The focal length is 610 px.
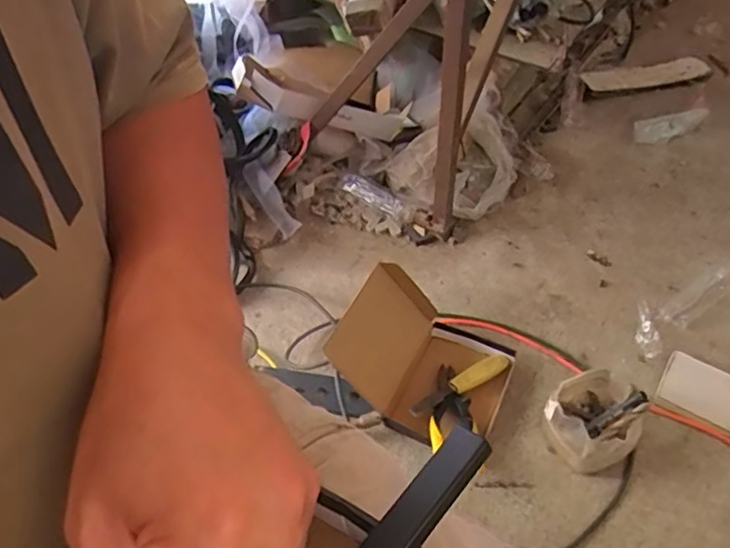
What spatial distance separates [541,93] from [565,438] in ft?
3.10

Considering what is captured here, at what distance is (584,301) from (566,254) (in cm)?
10.9

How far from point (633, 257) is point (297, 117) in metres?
0.71

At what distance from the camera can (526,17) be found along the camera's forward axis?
1118mm

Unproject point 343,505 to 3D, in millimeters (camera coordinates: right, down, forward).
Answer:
(-11, 119, 311)

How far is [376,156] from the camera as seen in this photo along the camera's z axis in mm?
1221

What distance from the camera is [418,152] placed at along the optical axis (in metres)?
1.16

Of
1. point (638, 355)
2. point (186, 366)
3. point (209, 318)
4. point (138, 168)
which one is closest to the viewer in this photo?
point (186, 366)

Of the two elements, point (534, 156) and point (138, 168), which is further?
point (534, 156)

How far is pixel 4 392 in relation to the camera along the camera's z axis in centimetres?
24.1

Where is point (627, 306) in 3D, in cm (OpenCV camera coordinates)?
(46.7, 5.7, 106.0)

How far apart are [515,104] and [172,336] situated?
1.31 metres

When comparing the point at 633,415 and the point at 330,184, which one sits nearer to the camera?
the point at 633,415

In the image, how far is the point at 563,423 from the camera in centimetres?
83.5

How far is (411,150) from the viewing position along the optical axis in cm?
116.6

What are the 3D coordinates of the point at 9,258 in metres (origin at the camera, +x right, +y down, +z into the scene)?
(-0.133, -0.006, 0.232)

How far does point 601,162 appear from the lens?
4.291 feet

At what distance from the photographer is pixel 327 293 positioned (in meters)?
1.10

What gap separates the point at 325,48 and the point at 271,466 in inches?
62.23

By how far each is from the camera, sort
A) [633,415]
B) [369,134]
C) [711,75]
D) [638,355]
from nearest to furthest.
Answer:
[633,415], [638,355], [369,134], [711,75]

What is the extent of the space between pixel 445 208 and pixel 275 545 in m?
0.95

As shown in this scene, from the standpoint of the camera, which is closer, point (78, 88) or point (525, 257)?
point (78, 88)

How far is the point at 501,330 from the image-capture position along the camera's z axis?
1.01 metres
